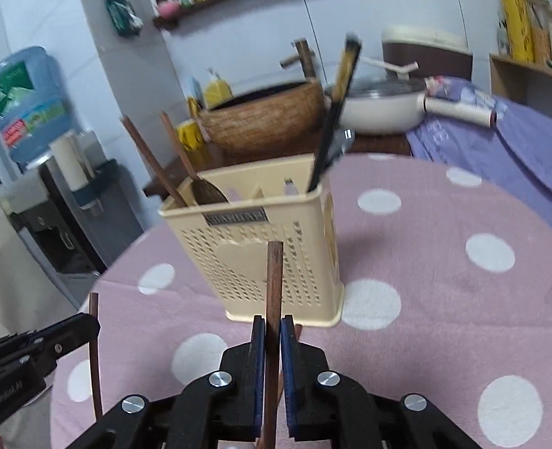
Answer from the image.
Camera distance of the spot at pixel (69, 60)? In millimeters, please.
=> It's about 652 mm away.
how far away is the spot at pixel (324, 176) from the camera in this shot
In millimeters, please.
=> It's 199 mm away.
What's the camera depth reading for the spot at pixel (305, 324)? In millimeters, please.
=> Roughly 281 mm.
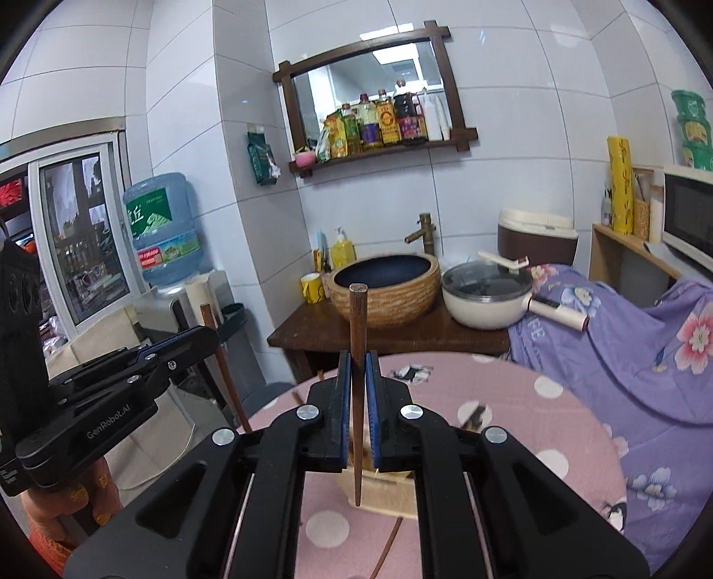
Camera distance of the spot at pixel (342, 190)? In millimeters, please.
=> It's about 1119 mm away.
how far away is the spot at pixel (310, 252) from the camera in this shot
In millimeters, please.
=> It's 1260 mm away.
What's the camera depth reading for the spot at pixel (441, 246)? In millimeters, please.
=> Roughly 1085 mm.
